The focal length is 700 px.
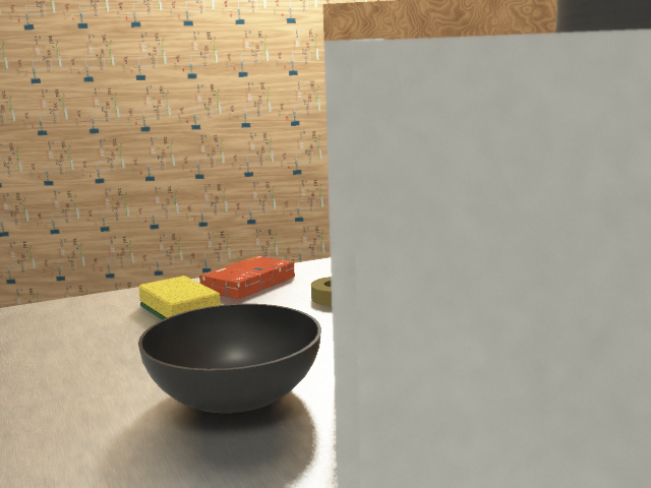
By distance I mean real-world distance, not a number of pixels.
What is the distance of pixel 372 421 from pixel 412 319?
40 mm

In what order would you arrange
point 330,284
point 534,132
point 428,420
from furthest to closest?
point 330,284, point 428,420, point 534,132

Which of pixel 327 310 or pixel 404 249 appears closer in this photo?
pixel 404 249

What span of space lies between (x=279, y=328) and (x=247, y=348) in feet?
0.120

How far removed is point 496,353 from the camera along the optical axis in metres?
0.223

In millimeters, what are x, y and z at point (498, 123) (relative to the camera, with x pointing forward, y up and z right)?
(206, 36, 51)

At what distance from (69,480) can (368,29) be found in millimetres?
410

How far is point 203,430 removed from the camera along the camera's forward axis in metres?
0.565

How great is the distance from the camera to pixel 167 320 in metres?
0.651

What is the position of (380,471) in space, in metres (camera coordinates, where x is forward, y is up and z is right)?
(0.242, -0.079, 0.019)

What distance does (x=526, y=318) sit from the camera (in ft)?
0.718

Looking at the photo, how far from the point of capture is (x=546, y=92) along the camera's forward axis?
20.2 centimetres

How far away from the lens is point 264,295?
0.905 meters

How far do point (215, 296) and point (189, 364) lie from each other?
0.178 metres

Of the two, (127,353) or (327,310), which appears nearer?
(127,353)

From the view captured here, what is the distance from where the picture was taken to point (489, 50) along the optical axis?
0.662ft

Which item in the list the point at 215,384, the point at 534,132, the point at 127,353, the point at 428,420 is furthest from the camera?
the point at 127,353

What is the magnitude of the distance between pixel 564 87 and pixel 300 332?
0.484m

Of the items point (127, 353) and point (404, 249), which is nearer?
point (404, 249)

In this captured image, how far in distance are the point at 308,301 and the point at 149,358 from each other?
0.336 metres

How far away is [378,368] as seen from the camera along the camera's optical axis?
233 millimetres

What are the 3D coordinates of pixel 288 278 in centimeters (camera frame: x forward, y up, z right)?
(96.9, -4.7, -5.2)

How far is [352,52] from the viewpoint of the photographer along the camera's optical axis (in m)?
0.210
